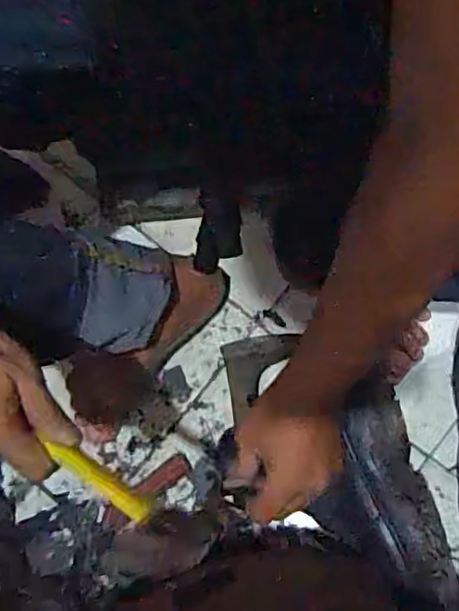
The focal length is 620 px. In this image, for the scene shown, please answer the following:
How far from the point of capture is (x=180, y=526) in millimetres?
671

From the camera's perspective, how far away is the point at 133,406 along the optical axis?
71.4 cm

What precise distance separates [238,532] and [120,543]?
130mm

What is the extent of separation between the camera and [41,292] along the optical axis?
1.776 ft

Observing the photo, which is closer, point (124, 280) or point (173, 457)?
point (124, 280)

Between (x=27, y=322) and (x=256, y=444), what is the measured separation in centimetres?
21.5

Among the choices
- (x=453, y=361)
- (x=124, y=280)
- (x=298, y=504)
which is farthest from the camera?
(x=453, y=361)

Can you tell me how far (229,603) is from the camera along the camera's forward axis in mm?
628

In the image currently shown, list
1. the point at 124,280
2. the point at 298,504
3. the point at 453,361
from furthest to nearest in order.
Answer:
1. the point at 453,361
2. the point at 124,280
3. the point at 298,504

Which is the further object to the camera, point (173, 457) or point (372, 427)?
point (173, 457)

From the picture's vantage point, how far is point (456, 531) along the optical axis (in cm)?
62.5

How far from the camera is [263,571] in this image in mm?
638

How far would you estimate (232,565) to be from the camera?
25.34 inches

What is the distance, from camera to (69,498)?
0.703m

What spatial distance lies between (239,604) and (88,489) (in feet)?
0.692

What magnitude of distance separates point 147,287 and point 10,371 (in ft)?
0.628

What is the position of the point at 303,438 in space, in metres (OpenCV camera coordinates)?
(0.060, 0.108, 0.479)

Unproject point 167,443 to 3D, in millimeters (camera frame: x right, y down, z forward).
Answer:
(-67, 159, 702)

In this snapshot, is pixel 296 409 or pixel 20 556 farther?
pixel 20 556

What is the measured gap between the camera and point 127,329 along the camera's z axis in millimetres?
591

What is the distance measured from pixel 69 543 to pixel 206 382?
0.228 meters

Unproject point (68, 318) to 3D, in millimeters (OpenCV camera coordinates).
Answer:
(-137, 15, 558)
